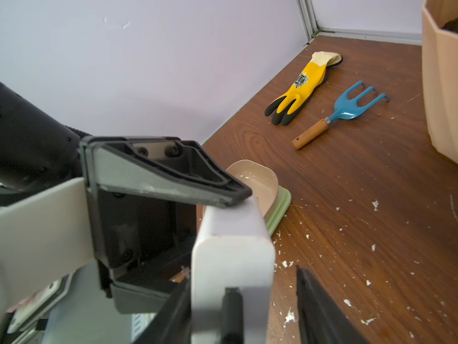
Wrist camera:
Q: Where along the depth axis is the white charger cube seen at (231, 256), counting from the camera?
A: roughly 6.5 cm
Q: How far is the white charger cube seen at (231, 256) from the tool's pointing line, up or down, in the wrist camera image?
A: 3.6 cm up
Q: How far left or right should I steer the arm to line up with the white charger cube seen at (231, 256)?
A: 0.4 cm to the left
